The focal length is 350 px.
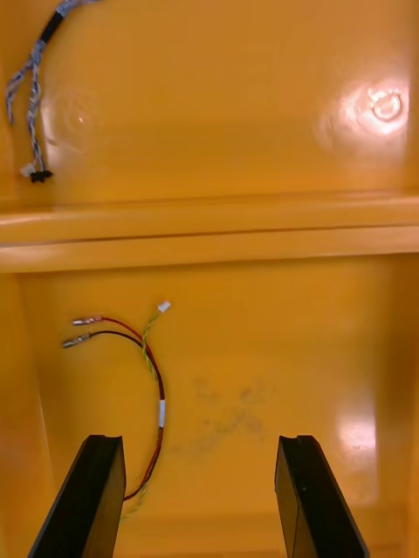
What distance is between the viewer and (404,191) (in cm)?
23.7

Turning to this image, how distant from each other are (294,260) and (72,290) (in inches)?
6.40

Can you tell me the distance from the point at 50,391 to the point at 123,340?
73mm

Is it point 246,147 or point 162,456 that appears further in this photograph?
point 162,456

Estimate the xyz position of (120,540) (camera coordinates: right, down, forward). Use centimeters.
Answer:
(-7.0, 22.8, 29.6)

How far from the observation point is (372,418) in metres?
0.276

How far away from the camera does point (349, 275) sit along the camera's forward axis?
252 millimetres

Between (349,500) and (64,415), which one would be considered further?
(349,500)

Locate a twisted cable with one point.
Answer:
(34, 91)

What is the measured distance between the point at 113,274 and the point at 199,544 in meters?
0.249

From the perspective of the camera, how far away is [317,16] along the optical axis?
217mm

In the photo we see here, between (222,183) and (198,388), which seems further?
(198,388)

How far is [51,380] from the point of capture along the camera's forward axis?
0.265 metres

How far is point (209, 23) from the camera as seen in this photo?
0.217 metres

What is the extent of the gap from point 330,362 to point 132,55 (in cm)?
25.8

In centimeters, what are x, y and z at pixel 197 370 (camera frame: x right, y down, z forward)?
(-0.3, 7.0, 26.5)

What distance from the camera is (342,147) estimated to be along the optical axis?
0.234 m

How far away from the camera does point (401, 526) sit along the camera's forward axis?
0.296 m
